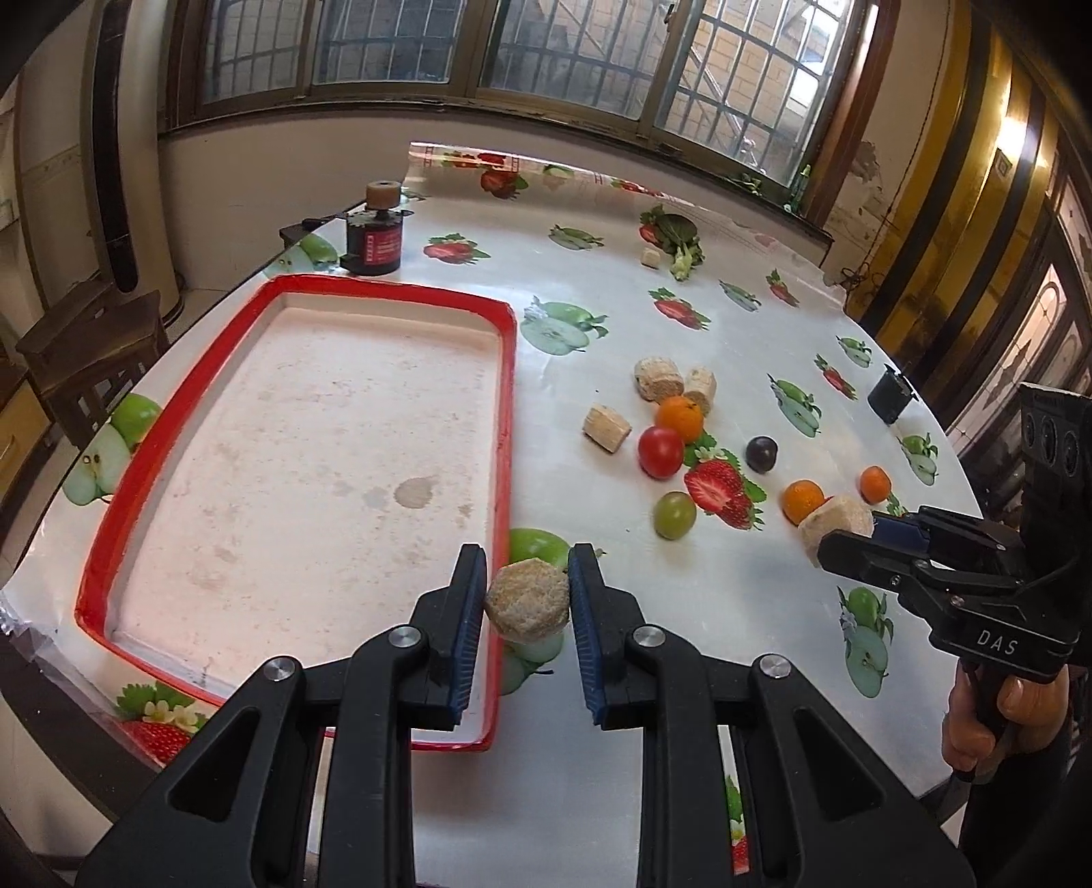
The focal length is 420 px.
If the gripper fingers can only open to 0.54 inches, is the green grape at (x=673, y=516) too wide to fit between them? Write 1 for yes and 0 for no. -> 1
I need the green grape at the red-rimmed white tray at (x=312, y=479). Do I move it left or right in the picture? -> left
